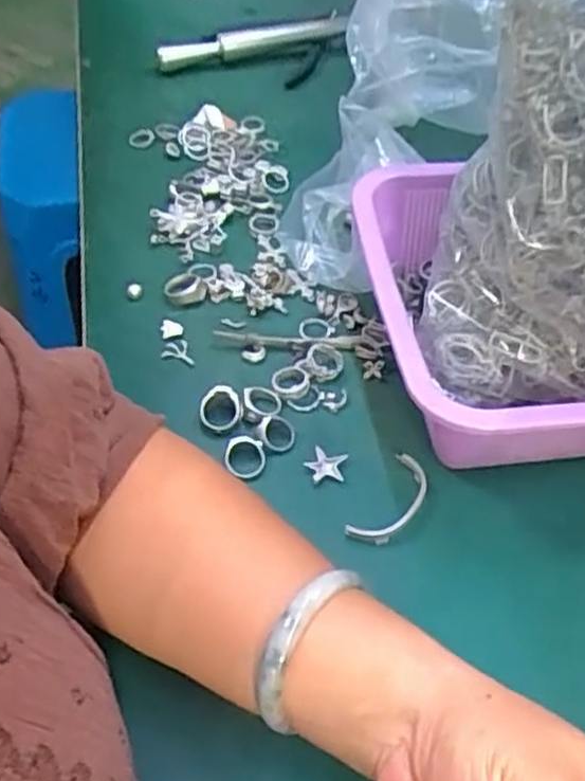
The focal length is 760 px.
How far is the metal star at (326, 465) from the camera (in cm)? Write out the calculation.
Opposite edges: (304, 462), (346, 461)
Actual span ≈ 2.4 cm
Apparent span = √((346 - 304)² + (462 - 461)²) = 42 px
Distance = focal length × actual span / apparent span = 760 × 2.4 / 42 = 43.4 cm
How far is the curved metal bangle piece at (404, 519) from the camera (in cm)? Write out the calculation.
Opposite edges: (414, 458), (355, 540)
Actual span ≈ 5.7 cm
Apparent span = √((414 - 355)² + (540 - 458)²) = 101 px
Distance = focal length × actual span / apparent span = 760 × 5.7 / 101 = 42.9 cm
